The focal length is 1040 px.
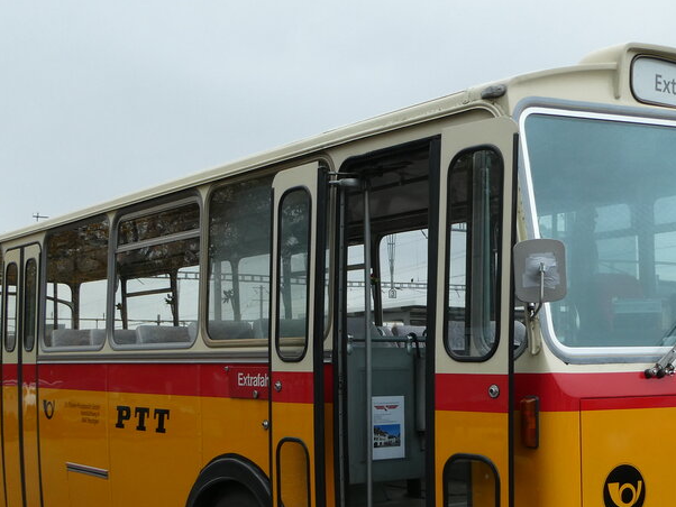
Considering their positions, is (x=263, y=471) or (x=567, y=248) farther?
(x=263, y=471)

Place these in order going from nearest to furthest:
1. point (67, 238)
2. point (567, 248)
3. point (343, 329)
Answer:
point (567, 248)
point (343, 329)
point (67, 238)

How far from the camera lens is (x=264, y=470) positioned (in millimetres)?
5332

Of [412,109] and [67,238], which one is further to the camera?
[67,238]

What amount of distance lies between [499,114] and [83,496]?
183 inches

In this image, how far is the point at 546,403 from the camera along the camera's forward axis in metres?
3.89

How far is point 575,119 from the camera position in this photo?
4.34 metres

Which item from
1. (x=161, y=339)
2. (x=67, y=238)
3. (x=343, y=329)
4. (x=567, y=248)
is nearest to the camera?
(x=567, y=248)

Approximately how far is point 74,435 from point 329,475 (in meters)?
3.30

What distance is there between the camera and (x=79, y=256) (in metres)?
7.68

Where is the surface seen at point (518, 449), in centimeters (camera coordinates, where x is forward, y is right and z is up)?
(396, 70, -76)

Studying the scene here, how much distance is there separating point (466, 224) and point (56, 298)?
456 cm

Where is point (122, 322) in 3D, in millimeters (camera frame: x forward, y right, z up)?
(7007, -1444, -467)

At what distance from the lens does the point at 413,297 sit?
18.0ft

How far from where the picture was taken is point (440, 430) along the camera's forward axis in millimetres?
4265

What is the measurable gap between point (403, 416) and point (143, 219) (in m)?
2.46

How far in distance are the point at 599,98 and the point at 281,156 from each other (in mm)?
1809

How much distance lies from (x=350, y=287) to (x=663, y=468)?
2047mm

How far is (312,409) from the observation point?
4.96m

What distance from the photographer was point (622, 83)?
4.48 meters

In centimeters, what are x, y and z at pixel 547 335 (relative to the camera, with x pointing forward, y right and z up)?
(396, 80, -32)

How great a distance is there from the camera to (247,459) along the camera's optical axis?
18.0ft

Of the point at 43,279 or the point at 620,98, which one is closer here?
the point at 620,98
